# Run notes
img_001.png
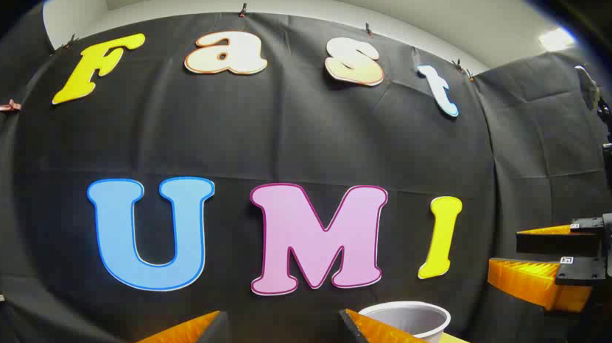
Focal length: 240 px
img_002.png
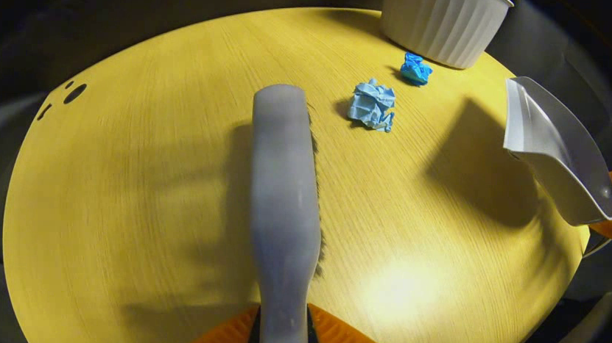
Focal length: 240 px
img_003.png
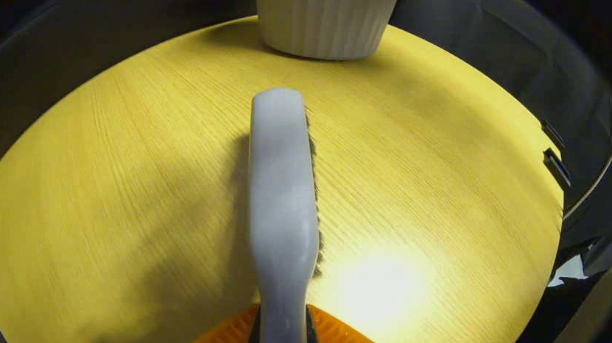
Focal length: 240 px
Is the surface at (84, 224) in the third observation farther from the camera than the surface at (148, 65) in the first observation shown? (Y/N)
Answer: N
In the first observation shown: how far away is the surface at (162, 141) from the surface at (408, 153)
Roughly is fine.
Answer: ~46 centimeters
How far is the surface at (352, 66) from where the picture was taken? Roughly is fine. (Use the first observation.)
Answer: ~45 centimeters
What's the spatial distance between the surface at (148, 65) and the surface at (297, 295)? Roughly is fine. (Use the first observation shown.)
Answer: ~59 centimeters
